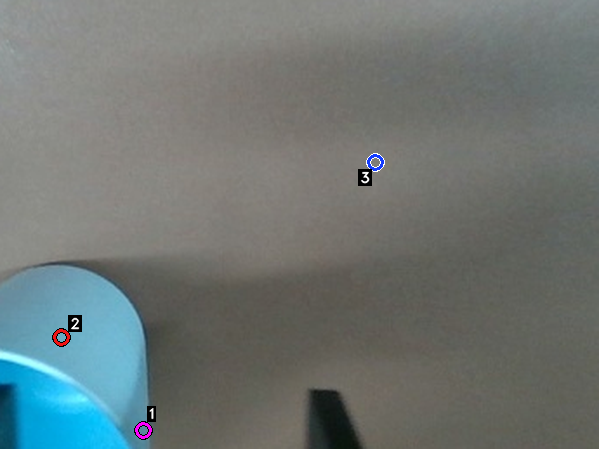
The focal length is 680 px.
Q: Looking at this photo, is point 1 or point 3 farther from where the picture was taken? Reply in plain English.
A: Looking at point 1 and point 3, the one further back is point 3.
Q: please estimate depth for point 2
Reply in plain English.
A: The estimated depth of point 2 from the camera is 15.9 cm.
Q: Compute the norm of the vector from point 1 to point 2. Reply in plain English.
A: Taking depth into account, point 1 and point 2 are 3.4 cm apart.
